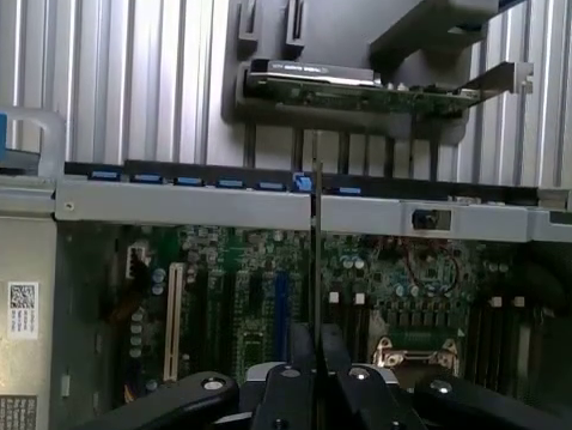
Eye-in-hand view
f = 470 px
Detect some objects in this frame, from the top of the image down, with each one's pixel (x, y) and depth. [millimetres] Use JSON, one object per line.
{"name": "green expansion card", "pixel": [426, 102], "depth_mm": 330}
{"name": "green motherboard", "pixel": [223, 300], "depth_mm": 368}

